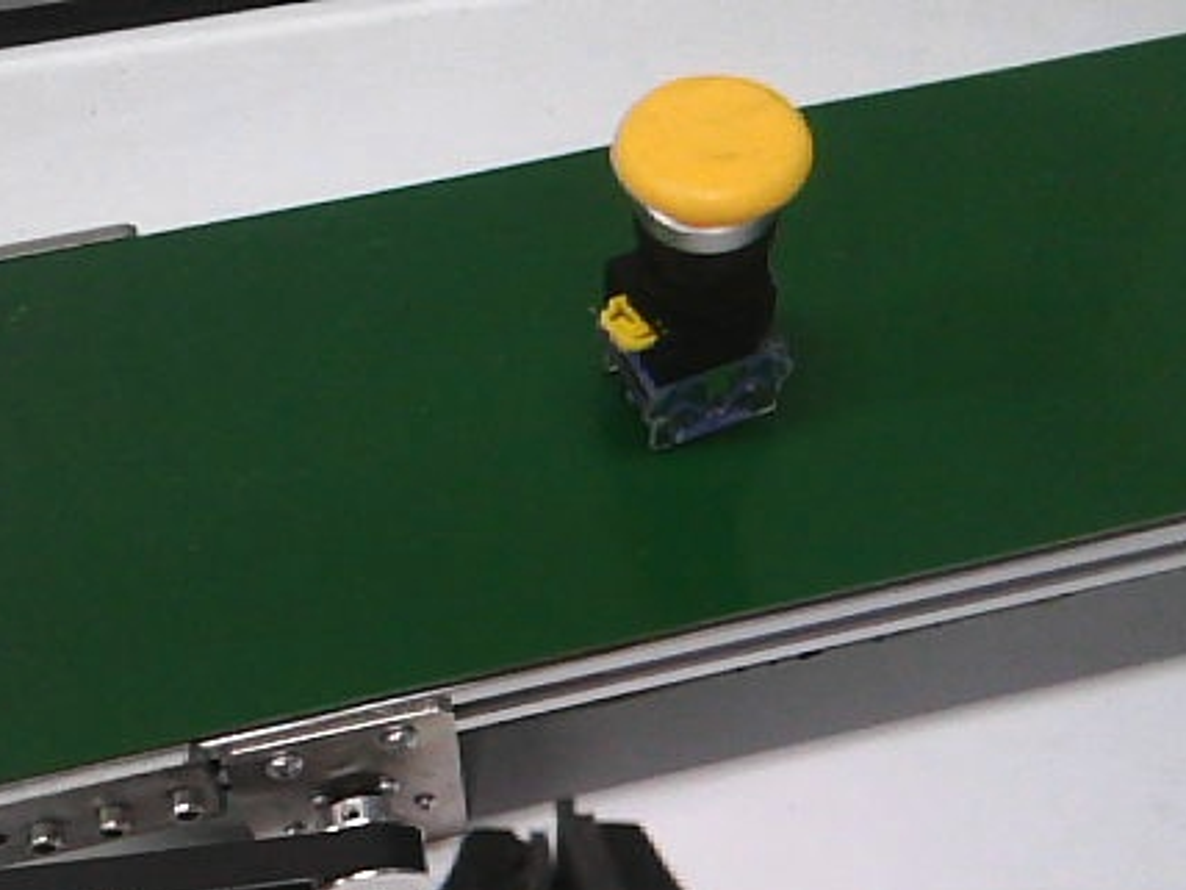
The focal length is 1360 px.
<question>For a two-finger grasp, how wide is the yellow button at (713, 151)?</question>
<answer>around 1.5 in</answer>
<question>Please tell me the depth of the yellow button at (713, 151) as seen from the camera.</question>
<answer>around 10.3 in</answer>
